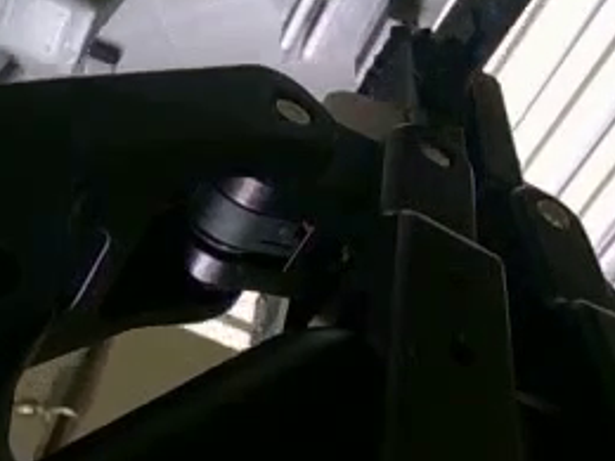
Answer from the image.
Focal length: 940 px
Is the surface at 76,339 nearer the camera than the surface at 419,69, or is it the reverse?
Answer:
The surface at 76,339.
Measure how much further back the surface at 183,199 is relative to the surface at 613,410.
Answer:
21 mm.
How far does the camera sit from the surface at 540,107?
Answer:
433 mm.
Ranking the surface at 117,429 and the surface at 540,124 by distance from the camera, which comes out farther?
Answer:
The surface at 540,124.
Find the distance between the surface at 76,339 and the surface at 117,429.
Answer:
23 mm.
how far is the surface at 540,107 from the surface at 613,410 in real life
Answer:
367 mm.
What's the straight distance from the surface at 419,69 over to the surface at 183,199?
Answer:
56 mm.
